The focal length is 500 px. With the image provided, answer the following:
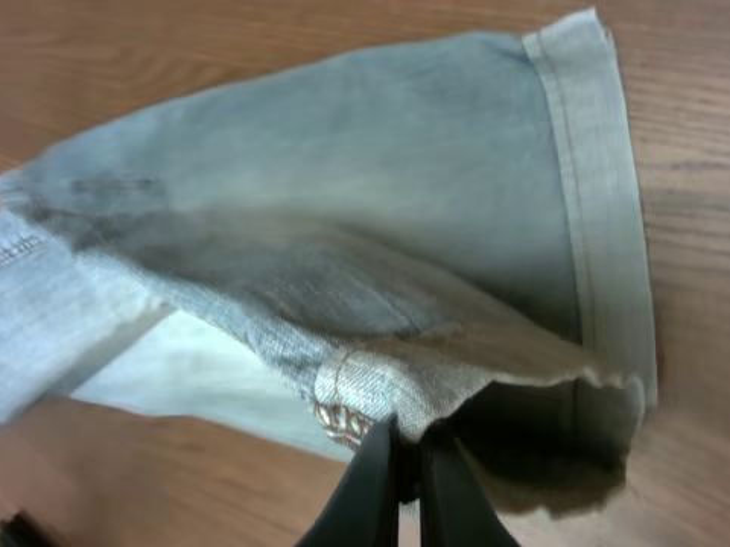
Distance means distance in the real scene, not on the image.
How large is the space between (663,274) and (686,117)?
0.072 meters

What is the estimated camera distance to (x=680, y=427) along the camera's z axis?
0.220 metres

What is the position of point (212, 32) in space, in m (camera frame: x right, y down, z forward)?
(-0.109, -0.174, 0.365)

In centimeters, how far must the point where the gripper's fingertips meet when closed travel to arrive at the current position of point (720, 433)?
19.8

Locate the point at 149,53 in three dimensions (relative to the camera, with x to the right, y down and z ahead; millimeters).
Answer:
(-168, -173, 402)

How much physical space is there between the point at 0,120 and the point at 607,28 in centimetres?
56.5

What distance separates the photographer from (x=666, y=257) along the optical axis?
0.219 m

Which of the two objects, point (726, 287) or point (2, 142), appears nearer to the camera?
point (726, 287)

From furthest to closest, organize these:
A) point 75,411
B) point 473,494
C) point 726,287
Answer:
point 75,411
point 726,287
point 473,494

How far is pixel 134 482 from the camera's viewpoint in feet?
1.462

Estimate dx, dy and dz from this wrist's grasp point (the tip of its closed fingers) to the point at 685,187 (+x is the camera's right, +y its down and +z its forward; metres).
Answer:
(0.139, -0.074, 0.119)

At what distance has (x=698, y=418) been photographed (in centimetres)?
21.6

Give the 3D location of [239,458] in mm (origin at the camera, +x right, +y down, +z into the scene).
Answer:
(-92, 137, 376)

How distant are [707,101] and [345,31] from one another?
20.5cm

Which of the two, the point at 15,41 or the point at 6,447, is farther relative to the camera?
the point at 6,447

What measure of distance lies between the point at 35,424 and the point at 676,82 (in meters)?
0.614

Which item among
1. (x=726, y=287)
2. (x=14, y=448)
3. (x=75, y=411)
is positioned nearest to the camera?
(x=726, y=287)

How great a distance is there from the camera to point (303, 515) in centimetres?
34.7

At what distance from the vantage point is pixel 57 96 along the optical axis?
471 millimetres

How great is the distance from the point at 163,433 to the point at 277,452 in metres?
0.123

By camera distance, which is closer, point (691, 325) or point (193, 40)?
point (691, 325)

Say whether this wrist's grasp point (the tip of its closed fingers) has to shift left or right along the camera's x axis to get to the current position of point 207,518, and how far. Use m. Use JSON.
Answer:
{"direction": "left", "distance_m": 0.131}

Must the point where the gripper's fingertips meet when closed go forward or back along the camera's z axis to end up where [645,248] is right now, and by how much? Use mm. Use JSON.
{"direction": "forward", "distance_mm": 127}

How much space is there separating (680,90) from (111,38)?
427 millimetres

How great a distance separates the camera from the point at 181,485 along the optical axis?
41.2 cm

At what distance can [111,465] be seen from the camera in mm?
462

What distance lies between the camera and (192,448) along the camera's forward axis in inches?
15.85
